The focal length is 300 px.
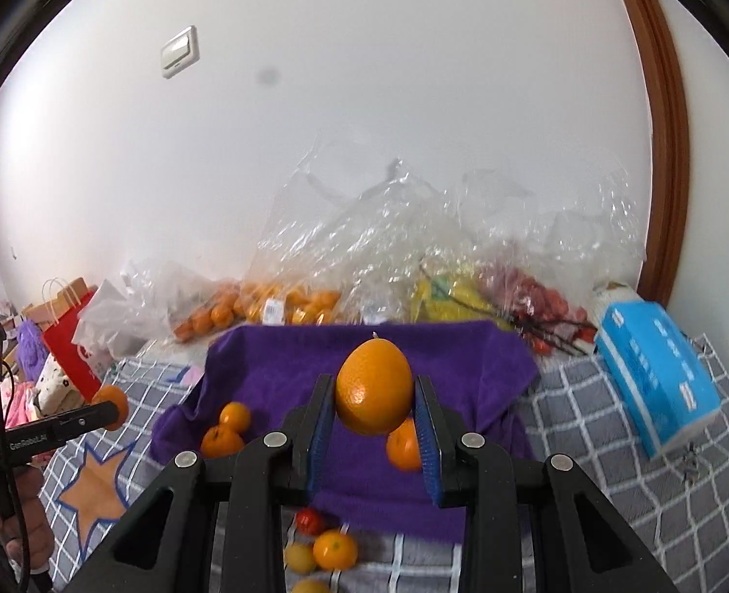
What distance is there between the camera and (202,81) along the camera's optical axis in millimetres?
354

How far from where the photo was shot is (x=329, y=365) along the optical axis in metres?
0.345

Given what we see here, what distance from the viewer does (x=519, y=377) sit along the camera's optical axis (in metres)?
0.241

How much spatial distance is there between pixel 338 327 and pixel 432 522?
0.242 metres

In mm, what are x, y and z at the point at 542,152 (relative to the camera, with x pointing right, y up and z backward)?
(252, 209, -339)

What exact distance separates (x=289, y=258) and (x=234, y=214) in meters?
0.151

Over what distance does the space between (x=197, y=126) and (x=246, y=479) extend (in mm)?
542

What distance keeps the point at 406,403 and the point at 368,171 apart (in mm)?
370

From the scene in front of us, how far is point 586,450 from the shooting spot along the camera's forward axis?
6.92 inches

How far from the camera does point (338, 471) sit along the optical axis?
22.3cm

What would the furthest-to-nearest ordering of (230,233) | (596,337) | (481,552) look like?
1. (230,233)
2. (596,337)
3. (481,552)

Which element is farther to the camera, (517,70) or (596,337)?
(517,70)

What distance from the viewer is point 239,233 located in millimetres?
486

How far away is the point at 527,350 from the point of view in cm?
26.7

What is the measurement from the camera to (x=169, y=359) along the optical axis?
41.3 centimetres

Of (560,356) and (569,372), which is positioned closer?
(569,372)

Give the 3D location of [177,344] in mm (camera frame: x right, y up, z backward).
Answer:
(-333, -81, -454)

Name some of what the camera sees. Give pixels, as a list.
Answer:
- blue tissue pack [660, 370]
- grey checked blanket [636, 487]
